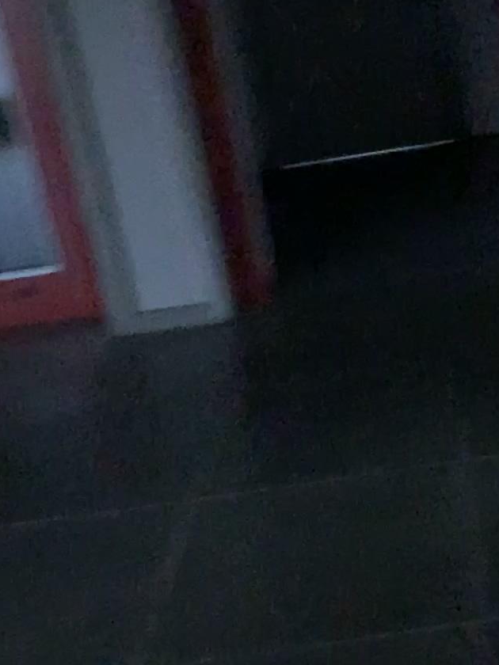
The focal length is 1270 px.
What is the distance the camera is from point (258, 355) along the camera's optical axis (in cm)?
404

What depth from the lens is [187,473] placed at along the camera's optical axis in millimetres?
3347

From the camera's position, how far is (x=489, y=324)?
3874 millimetres

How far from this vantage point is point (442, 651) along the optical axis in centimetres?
235

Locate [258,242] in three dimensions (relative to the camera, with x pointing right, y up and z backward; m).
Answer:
(0.03, 0.33, -4.57)

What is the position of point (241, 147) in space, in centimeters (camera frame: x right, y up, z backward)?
(-3, 66, -451)

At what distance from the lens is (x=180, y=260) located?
4397 millimetres

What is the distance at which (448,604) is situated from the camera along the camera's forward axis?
8.18 ft

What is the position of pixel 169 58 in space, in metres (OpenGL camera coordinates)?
(-0.27, 0.91, -4.18)

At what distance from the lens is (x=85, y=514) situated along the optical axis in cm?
323

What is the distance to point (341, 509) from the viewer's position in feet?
9.76

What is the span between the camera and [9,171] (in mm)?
4660
